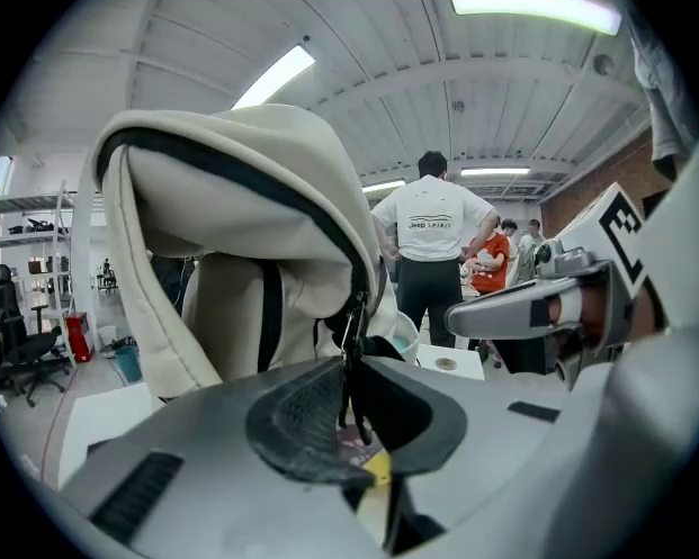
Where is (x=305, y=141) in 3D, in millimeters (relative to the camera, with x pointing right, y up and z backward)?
(-25, 78, -78)

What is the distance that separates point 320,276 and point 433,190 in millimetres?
1052

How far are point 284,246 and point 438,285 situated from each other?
1.035 m

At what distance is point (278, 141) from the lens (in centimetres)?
6.7

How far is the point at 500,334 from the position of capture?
102 mm

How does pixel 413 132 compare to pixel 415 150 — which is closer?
pixel 413 132

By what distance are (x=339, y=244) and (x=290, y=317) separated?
0.203 ft

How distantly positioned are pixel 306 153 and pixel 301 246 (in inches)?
2.46

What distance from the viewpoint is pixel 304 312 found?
5.11 inches

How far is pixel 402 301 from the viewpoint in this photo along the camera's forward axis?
1104 millimetres

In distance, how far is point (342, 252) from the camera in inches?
4.54

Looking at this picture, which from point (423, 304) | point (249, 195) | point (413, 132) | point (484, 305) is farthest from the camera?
point (413, 132)

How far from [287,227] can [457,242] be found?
105.8cm

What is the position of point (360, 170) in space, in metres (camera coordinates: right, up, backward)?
(0.231, 2.249, -3.132)

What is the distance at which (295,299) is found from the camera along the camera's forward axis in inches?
4.69

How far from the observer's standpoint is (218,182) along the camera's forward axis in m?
0.062

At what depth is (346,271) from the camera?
4.82 inches

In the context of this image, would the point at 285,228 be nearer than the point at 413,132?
Yes

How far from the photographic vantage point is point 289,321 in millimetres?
116

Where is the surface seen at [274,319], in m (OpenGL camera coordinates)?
(-0.056, -0.030, -0.118)

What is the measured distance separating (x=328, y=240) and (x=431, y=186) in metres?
1.072

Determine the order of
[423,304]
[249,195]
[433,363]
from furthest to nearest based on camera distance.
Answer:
1. [423,304]
2. [433,363]
3. [249,195]
